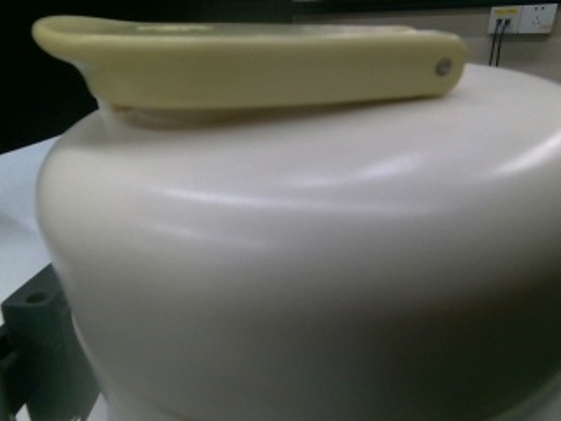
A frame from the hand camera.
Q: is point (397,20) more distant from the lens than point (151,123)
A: Yes.
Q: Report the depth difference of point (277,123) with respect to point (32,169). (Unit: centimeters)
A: -33.7 cm.
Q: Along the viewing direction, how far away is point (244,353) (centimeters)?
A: 5.0 cm.
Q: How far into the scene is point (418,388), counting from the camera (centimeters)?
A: 5.2 cm.
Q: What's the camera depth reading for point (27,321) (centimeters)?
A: 6.4 cm.
